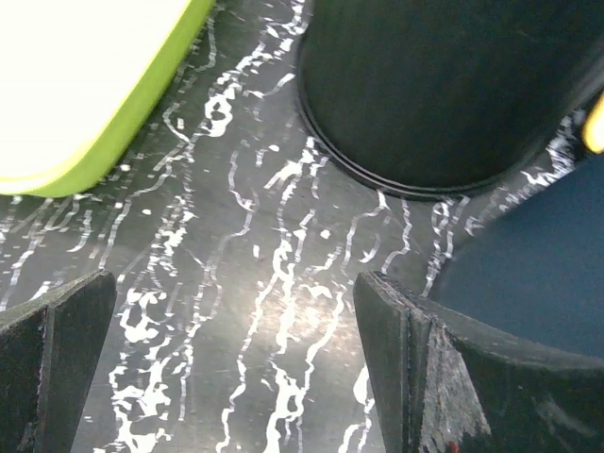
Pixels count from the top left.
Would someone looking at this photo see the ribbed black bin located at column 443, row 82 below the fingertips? no
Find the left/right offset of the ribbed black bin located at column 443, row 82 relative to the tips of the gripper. right by 11.6 cm
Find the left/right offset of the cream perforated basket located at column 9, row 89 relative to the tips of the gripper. left by 22.3 cm
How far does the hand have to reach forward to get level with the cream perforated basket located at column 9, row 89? 27.5 cm
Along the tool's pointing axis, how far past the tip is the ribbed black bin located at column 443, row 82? 12.6 cm
